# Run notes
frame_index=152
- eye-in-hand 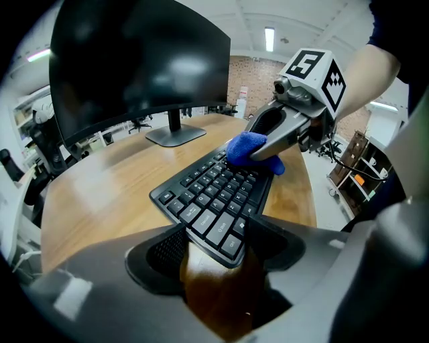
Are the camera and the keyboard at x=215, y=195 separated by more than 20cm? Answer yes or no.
no
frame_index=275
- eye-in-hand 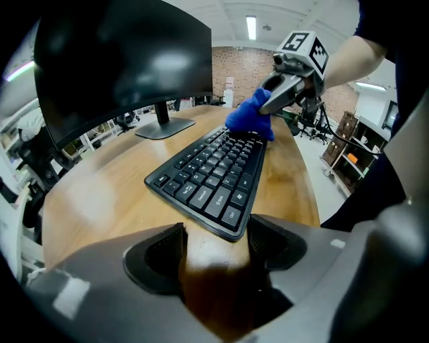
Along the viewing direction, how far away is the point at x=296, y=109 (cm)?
262.9cm
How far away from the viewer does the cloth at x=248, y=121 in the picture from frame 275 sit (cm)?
18.5cm
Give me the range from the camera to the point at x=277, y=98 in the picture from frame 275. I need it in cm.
13.5cm
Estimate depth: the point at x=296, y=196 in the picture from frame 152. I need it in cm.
16.6cm
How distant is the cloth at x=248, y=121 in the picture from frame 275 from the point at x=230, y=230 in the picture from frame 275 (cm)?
18.8cm
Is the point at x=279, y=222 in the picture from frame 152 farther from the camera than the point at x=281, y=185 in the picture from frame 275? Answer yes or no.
no
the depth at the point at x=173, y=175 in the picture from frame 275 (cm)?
13.1cm
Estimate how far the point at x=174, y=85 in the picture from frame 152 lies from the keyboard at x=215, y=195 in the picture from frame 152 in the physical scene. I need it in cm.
31.1cm
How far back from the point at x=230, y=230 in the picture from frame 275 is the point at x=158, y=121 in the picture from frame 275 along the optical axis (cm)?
22.6cm
